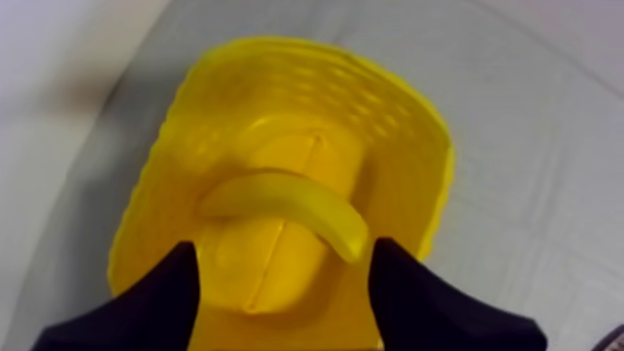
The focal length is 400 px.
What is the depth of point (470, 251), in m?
0.339
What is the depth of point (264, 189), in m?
0.315
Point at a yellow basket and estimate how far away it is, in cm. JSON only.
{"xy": [430, 148], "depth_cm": 26.1}
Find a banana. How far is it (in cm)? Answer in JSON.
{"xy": [288, 204], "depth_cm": 31.1}
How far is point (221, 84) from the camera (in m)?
0.286
